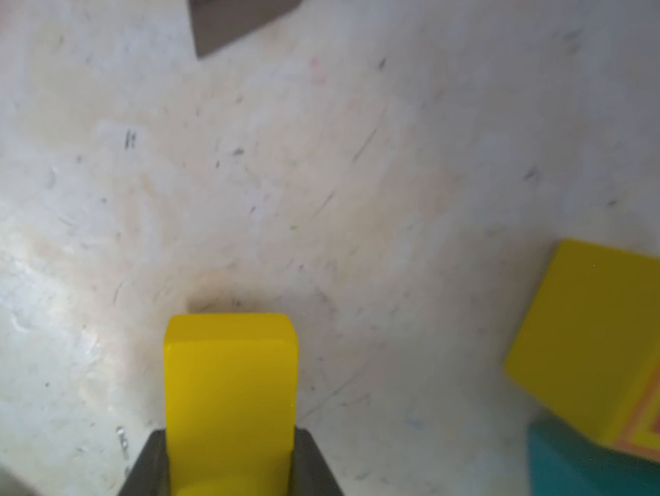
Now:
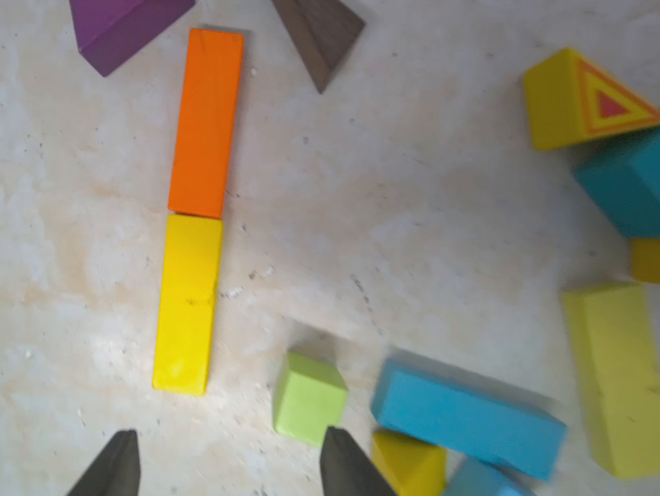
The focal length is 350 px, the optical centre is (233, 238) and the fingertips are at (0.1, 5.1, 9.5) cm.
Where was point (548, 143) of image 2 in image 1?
[534, 391]
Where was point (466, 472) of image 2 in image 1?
out of view
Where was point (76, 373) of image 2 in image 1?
out of view
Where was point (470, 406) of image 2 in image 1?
out of view
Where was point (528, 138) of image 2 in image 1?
[503, 348]
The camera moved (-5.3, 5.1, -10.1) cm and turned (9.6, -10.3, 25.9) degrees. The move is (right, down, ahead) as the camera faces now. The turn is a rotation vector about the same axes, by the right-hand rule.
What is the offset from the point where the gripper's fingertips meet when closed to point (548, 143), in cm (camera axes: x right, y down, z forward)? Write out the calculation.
In image 1: (534, 391)
Lens distortion: small
With the camera's turn undone = (534, 391) rotated by (-9.6, 10.3, -25.9) degrees = (759, 294)
Shift in x = 759 - 548 = 211 px
Pixels from centre = 759 - 233 = 526 px
Depth = (focal length * move right - pixels from centre * move ahead) / shift = (350 * (-5.3) - 526 * (-10.1)) / 211 = (-1855 - (-5312.6)) / 211 = 3457.6 / 211 = 16.4 cm
Right of the camera ≈ 14.8 cm
Down from the camera ≈ -4.2 cm
From the fingertips = (right, down, depth) - fingertips = (14.8, -4.2, 16.4) - (0.1, 5.1, 9.5) = (14.7, -9.3, 6.9) cm
Between the fingers? no
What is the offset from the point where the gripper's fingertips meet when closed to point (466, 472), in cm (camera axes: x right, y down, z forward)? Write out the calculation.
In image 1: out of view, so can't triangulate
Depth by eye ≈ 18.4 cm
Right of the camera ≈ 12.3 cm
Down from the camera ≈ 11.5 cm
From the fingertips = (right, down, depth) - fingertips = (12.3, 11.5, 18.4) - (0.1, 5.1, 9.5) = (12.2, 6.4, 8.9) cm
Between the fingers? no
